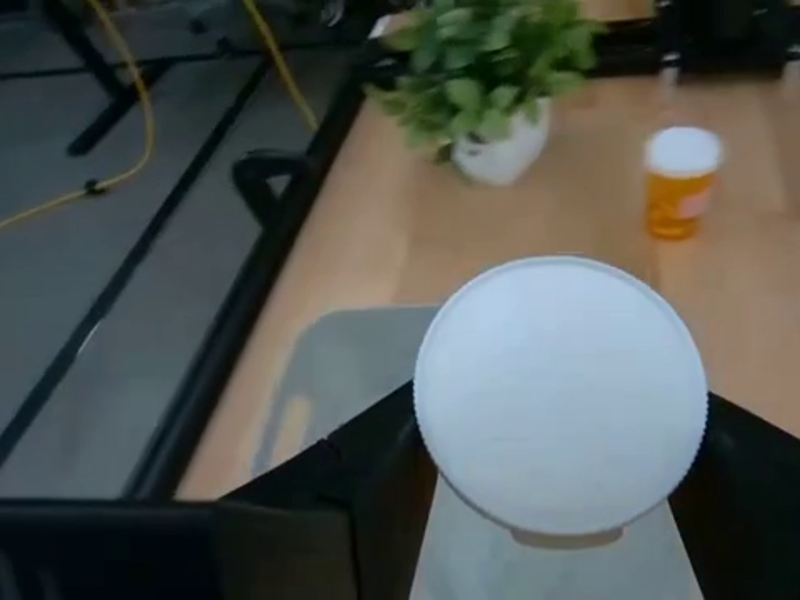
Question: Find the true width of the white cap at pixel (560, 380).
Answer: roughly 4.4 cm

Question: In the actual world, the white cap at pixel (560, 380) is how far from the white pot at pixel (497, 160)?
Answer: Somewhere around 34.6 cm.

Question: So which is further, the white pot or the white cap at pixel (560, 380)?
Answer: It would be the white pot.

